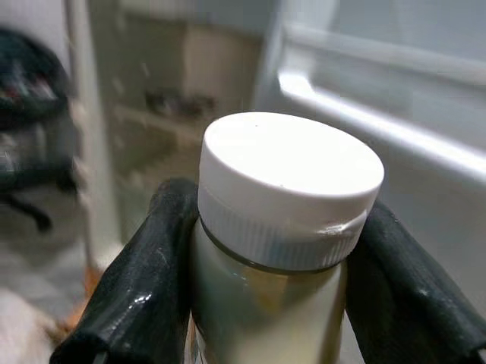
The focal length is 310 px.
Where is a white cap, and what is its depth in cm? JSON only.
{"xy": [289, 183], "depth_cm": 5.5}
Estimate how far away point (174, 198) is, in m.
0.076
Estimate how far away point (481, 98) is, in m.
0.163
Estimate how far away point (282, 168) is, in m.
0.059
